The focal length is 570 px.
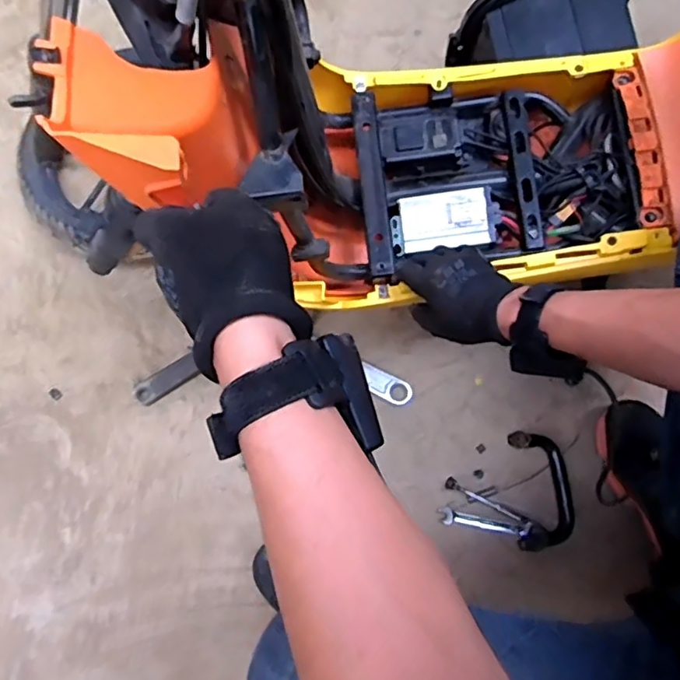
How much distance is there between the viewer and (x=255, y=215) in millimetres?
292

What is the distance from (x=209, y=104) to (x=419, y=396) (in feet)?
1.748

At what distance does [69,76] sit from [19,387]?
620 mm

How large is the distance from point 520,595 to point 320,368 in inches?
23.68

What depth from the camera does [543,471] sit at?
30.74 inches

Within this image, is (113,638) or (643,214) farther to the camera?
(113,638)

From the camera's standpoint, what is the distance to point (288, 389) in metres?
0.258

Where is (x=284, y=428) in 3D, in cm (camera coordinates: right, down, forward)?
(-2.5, 3.9, 25.2)

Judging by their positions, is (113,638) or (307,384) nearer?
(307,384)

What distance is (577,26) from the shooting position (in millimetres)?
788

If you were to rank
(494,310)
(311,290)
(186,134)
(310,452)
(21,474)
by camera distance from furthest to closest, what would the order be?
(21,474), (311,290), (494,310), (186,134), (310,452)

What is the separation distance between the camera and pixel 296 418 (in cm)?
25.6

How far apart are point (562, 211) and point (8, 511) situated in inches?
31.96

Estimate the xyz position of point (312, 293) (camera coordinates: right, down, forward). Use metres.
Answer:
(-0.029, -0.049, 0.604)

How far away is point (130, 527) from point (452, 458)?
0.447m

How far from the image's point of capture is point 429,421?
0.813 meters

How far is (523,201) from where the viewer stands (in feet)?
2.153

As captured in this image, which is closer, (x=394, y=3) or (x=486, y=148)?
(x=486, y=148)

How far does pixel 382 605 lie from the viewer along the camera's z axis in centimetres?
22.8

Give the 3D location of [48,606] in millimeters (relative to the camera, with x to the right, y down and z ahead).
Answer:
(-380, 348, 743)

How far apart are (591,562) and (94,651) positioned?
0.643 m

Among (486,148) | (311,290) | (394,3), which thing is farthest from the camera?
(394,3)

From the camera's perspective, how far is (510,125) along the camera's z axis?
0.684m
